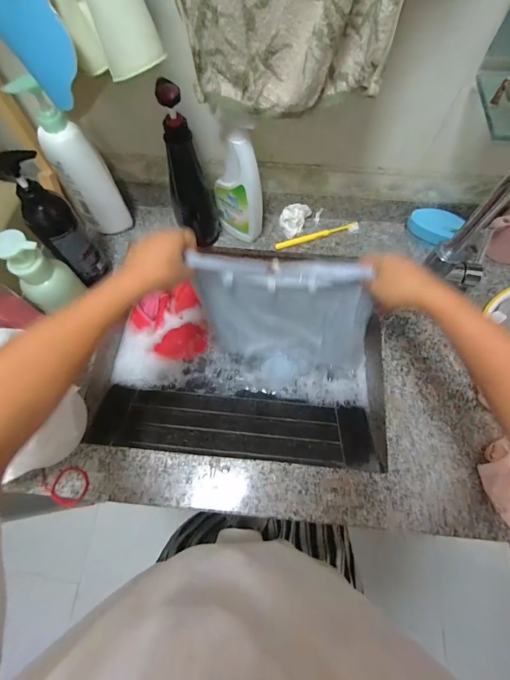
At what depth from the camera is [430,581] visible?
110.1 cm

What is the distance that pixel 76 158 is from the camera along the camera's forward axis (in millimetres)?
524

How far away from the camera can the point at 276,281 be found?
0.440 m

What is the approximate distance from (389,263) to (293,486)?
0.341m

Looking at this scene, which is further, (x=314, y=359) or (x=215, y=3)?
(x=314, y=359)

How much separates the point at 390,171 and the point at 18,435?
2.095 feet

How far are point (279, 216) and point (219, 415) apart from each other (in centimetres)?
41.8

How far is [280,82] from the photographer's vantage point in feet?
1.287

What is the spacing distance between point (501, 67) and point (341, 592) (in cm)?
62.8

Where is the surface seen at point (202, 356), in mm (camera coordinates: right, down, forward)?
(-108, 33, 674)

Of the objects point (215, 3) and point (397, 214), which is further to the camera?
point (397, 214)

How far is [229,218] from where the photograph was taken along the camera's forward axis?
0.630m

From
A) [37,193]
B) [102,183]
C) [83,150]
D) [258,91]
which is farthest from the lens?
[102,183]

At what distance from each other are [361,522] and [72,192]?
0.720 m

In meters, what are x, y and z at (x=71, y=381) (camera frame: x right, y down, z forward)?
(-0.160, 0.036, 0.287)

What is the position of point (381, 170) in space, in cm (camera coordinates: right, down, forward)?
(21.8, -29.3, 56.9)

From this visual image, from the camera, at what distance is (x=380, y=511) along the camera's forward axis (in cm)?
48.1

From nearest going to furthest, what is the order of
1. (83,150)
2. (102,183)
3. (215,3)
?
(215,3)
(83,150)
(102,183)

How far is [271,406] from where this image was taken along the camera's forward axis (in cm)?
63.1

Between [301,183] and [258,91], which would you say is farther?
[301,183]

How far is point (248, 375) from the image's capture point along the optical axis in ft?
2.192

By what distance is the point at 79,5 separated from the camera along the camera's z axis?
32.0 cm

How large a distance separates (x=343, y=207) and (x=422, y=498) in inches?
20.85
